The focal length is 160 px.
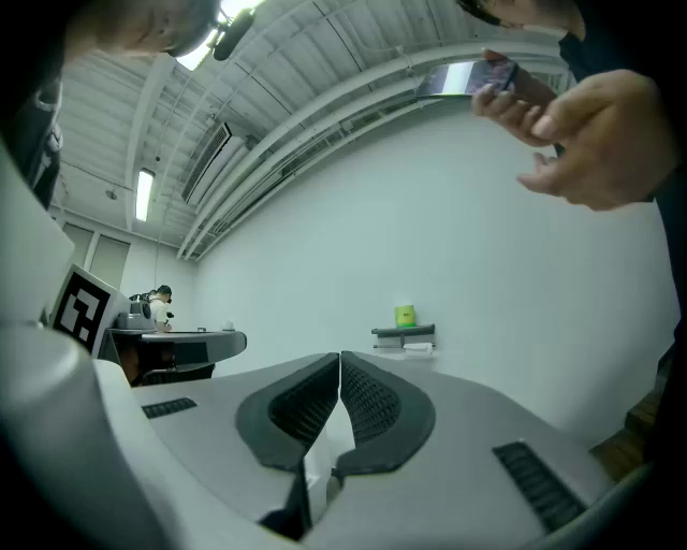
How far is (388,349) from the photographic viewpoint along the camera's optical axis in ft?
2.543

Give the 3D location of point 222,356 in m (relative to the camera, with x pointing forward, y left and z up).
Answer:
(0.135, 0.124, -0.086)

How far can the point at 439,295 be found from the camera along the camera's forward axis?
70.9 centimetres

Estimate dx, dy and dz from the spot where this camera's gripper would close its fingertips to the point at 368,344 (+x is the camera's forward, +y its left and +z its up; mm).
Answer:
(729, -153, -334)

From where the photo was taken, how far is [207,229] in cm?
206.0

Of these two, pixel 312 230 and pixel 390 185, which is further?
pixel 312 230

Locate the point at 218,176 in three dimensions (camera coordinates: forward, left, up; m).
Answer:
(1.368, 1.358, 1.063)

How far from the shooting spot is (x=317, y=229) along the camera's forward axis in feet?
4.024

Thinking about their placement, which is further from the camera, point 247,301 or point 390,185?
point 247,301

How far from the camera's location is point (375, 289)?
889 mm

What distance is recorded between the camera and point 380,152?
108.4cm

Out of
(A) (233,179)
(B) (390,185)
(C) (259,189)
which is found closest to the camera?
(B) (390,185)

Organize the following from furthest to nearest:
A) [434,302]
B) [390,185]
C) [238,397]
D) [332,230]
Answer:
[332,230], [390,185], [434,302], [238,397]

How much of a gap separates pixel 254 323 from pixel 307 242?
0.934 meters

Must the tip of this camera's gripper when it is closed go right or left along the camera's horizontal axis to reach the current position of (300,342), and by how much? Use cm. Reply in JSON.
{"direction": "left", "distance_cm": 29.1}

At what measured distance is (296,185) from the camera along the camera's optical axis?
154.6 cm

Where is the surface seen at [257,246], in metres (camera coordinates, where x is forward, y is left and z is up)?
(1.658, 0.937, 0.296)

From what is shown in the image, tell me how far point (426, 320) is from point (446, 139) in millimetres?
1221

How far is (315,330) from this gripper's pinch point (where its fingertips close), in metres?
0.999

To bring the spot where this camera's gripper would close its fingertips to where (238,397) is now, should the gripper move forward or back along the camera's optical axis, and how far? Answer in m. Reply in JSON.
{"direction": "back", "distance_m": 0.057}

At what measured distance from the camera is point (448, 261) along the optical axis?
719mm

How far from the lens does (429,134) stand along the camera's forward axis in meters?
0.893

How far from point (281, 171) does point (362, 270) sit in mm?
1454

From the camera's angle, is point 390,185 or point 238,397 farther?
point 390,185

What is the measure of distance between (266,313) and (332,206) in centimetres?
105.8

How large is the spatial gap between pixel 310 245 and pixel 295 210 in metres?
0.480

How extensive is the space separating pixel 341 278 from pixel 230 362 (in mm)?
1759
